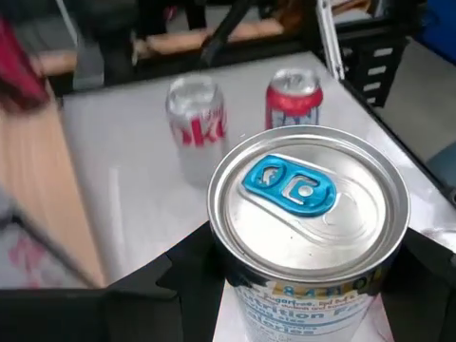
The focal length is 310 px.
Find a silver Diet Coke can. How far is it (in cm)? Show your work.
Location: (196, 100)
Edges: (173, 134), (225, 126)
Span in pixels = sqrt((225 - 173)^2 + (134 - 126)^2) = 53 px
Real span ≈ 5.8 cm
Distance = focal length * real span / span in pixels = 310 * 5.8 / 53 = 33.9 cm
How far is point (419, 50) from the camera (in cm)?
236.7
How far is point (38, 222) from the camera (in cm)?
30.7
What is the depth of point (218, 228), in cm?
7.6
